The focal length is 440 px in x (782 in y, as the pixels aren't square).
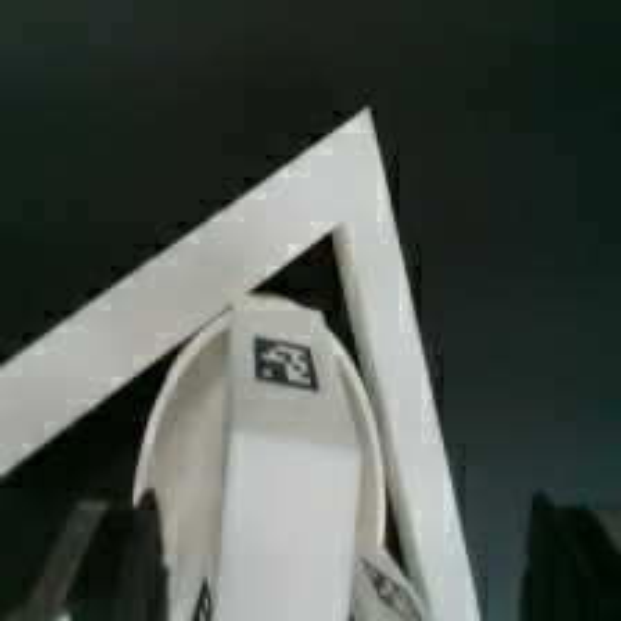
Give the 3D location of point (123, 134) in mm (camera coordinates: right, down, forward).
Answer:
(-81, -41, 185)

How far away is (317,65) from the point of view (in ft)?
0.653

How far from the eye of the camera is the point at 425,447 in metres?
0.183

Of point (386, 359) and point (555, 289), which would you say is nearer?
point (386, 359)

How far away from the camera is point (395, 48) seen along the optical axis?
205 mm

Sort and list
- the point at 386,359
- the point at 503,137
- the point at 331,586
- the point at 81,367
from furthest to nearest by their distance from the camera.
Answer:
the point at 503,137
the point at 386,359
the point at 81,367
the point at 331,586

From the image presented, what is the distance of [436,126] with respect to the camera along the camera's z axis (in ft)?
0.691

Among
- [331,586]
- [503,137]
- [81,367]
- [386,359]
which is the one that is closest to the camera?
[331,586]

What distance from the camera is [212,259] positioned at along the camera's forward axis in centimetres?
16.5

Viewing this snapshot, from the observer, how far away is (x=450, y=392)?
218mm

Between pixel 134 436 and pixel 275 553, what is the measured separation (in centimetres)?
10.5

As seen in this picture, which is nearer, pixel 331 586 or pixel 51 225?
pixel 331 586

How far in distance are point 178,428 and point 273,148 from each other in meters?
0.080

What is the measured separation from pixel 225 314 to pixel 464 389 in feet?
0.401

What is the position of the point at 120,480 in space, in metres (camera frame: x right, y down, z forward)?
(-0.084, 0.043, 0.190)

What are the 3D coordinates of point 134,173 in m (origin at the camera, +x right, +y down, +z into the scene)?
(-0.077, -0.032, 0.187)

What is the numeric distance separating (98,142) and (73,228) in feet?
0.074

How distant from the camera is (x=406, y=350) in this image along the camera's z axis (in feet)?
0.589

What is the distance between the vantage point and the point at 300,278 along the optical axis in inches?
7.91

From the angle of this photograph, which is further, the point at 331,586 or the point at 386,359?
the point at 386,359

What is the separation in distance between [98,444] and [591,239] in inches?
9.69

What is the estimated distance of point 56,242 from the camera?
7.17 inches

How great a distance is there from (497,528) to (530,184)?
3.93 inches
